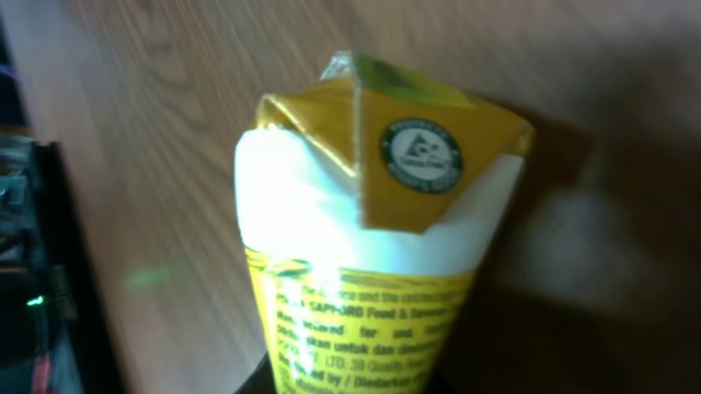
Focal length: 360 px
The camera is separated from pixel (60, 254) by 0.278 metres.
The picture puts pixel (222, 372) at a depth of 0.184 metres.
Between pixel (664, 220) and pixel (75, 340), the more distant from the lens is pixel (75, 340).
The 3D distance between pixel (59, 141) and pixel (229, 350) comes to 0.282 metres.
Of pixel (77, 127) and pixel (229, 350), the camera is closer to pixel (229, 350).
